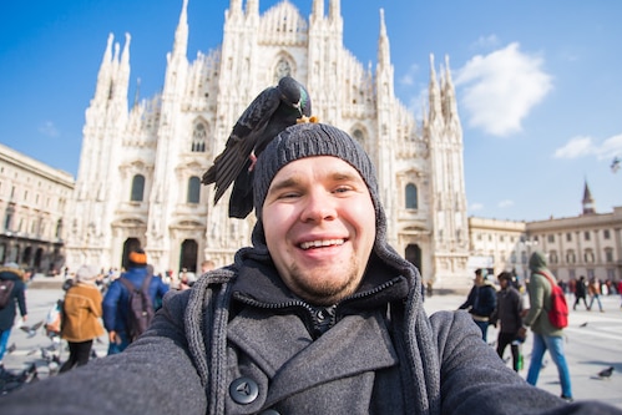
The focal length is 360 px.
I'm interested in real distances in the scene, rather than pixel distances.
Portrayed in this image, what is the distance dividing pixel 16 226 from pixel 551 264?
5098 cm

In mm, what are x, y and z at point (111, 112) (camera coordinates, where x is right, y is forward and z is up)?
(-10807, 19957, 5180)

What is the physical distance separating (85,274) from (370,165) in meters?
3.85

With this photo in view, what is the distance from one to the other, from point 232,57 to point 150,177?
825 cm

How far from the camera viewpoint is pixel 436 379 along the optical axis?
918mm

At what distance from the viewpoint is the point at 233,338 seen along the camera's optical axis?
967mm

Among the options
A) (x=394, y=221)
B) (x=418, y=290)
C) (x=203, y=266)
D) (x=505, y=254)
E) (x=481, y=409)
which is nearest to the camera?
(x=481, y=409)

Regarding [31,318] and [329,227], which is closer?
[329,227]

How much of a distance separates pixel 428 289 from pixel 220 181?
17.7m

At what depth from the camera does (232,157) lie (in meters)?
2.48

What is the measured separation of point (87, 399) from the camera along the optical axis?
0.55 metres

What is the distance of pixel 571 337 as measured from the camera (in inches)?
272

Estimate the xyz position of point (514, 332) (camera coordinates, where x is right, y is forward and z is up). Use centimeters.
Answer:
(234, 404, -143)

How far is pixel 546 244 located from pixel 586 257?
13.4ft

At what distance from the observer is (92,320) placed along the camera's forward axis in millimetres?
3930

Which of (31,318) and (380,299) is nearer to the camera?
(380,299)

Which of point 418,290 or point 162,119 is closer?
point 418,290

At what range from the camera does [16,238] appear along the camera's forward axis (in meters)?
30.6

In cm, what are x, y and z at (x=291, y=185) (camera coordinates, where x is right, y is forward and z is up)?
(-7, 125, 8)

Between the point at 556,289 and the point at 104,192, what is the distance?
20.5 m

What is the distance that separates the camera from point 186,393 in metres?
0.79

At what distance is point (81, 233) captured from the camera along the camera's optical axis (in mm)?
18693

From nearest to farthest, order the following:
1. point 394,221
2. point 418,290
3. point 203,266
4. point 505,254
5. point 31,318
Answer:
point 418,290
point 203,266
point 31,318
point 394,221
point 505,254
